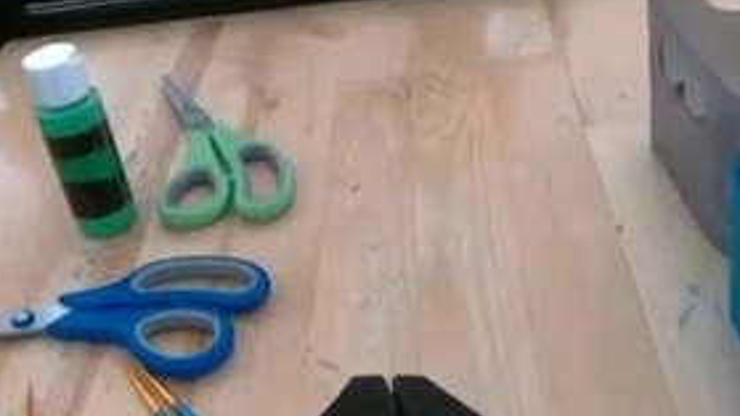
How far is the surface at (x=539, y=374) from where the picture was taken? Measure in millimeters. -> 341 mm
Distance of the surface at (x=120, y=139) from the lens? Measure in millimeters. -> 533 mm
Distance of the surface at (x=14, y=56) from the lens? Measure in millimeters. -> 658 mm
Say the depth of the surface at (x=343, y=255). Measure in millimeters. -> 415 mm
When you look at this photo, can you tell me which of the two, the surface at (x=157, y=83) or the surface at (x=523, y=186), is positioned farther away from the camera that took it? -> The surface at (x=157, y=83)
